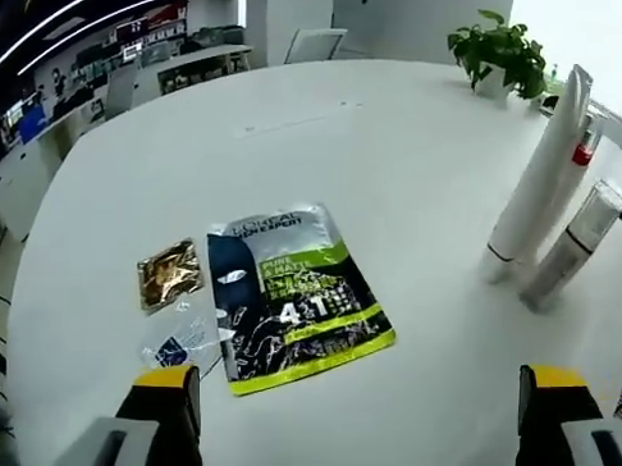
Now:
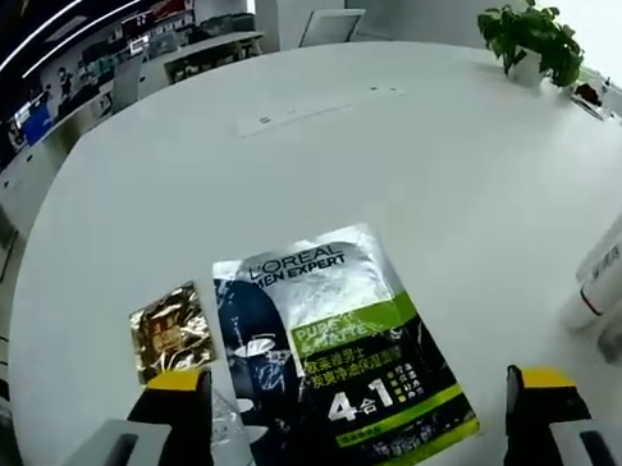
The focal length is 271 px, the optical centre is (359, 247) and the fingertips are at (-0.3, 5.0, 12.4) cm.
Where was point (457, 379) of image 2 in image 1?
[377, 301]
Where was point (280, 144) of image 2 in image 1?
[261, 147]
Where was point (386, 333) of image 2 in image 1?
[326, 267]
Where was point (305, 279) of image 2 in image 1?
[272, 233]
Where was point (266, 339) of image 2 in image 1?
[241, 270]
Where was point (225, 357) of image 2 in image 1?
[211, 283]
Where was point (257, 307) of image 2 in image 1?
[237, 251]
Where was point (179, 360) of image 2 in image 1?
[176, 289]
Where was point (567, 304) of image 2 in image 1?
[482, 259]
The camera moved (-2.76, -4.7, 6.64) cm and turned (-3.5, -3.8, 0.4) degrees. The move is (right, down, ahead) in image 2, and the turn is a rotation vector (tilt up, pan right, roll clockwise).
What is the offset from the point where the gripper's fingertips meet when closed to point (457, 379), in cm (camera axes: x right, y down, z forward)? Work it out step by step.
Same point in image 1: (377, 301)
Lens distortion: too large to triangulate
Estimated depth ≈ 13.5 cm
Right of the camera ≈ 5.6 cm
Down from the camera ≈ 7.6 cm
Offset = (right, down, depth) - fingertips = (5.6, 7.6, 13.5) - (-0.3, 5.0, 12.4) = (5.9, 2.6, 1.1) cm
If I closed now, would that point be between the fingertips? no
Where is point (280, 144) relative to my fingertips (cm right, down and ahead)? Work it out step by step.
Same point in image 1: (261, 147)
Lens distortion: too large to triangulate
Estimated depth ≈ 28.5 cm
Right of the camera ≈ -9.0 cm
Down from the camera ≈ -11.9 cm
Offset = (right, down, depth) - fingertips = (-9.0, -11.9, 28.5) - (-0.3, 5.0, 12.4) = (-8.7, -16.9, 16.1) cm
If I closed now, would that point be between the fingertips? no
